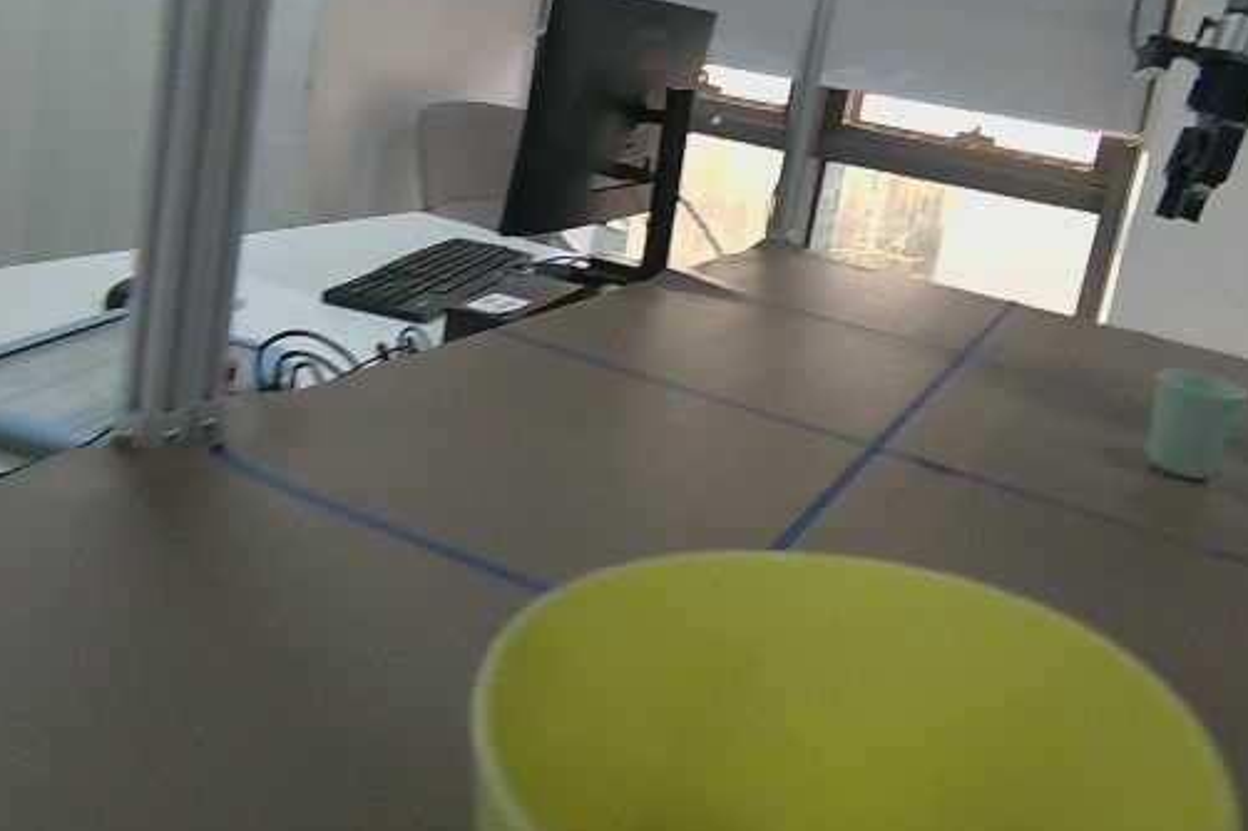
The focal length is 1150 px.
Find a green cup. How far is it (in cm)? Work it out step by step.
Location: (1194, 404)
Edges: (1187, 479), (1205, 373)
Size in the image = sqrt((1205 - 1187)^2 + (479 - 373)^2) = 108 px
True size ≈ 10.4 cm
Distance = focal length * true size / size in the image = 1150 * 10.4 / 108 = 110.7 cm
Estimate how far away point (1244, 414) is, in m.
1.305
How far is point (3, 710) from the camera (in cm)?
49.0
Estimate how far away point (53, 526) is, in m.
0.642
